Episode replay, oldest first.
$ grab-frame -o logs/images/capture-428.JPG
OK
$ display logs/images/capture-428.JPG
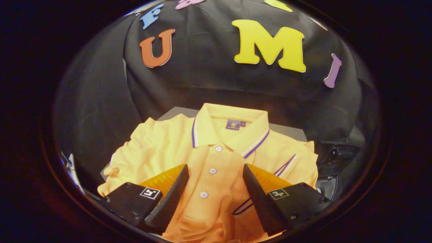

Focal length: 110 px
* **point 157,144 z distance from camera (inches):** 6.6
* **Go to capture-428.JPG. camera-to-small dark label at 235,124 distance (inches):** 8.3
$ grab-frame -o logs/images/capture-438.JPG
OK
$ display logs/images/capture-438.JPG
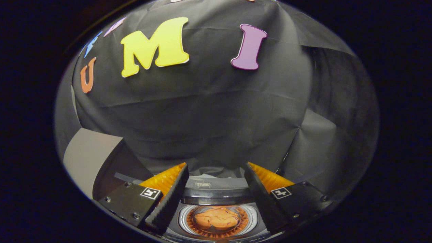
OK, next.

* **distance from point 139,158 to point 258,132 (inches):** 31.3
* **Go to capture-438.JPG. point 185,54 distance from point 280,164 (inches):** 32.6
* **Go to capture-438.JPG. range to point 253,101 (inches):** 18.8
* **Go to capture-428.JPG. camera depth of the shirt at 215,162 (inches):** 5.7
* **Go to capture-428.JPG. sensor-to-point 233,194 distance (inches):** 4.1
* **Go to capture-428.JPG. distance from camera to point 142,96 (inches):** 28.4
